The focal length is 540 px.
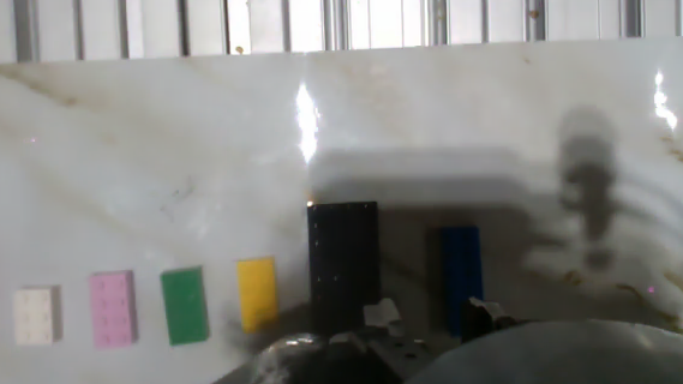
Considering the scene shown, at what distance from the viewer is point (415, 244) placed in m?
0.25

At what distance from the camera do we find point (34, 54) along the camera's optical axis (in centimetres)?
24.1

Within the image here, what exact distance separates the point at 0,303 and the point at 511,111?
9.72 inches

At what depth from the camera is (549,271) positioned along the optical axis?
255mm

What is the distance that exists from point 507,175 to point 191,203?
0.14 m

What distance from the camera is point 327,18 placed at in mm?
247

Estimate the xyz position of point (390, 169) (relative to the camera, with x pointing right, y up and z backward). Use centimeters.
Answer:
(2.3, 1.0, -24.9)

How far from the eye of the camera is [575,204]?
0.833ft

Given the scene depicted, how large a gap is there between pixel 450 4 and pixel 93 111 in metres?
0.17

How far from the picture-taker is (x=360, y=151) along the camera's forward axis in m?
0.25

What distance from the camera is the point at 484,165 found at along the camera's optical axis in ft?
0.82

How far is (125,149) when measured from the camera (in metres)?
0.24

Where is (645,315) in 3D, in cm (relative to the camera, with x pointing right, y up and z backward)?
(14.3, -5.8, -25.8)

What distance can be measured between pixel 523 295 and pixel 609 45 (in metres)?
0.12

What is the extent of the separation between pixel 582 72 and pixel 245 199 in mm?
165

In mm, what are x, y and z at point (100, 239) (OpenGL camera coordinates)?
(-109, -21, -244)

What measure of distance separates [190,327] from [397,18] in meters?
0.17

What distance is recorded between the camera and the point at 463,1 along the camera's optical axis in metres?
0.25
